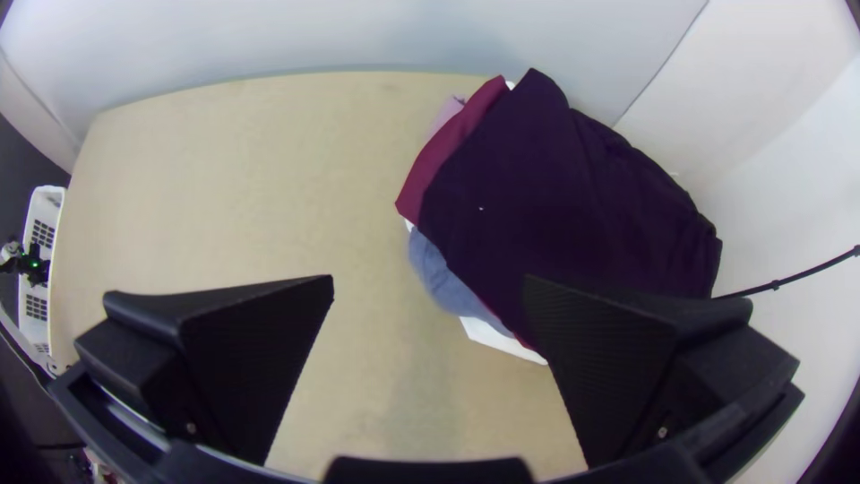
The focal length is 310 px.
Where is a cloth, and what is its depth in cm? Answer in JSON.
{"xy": [451, 133], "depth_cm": 28.6}
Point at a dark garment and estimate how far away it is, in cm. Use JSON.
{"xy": [554, 205], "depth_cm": 22.7}
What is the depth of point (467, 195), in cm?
25.1
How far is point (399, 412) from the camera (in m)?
0.310
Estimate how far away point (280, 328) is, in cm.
6.9
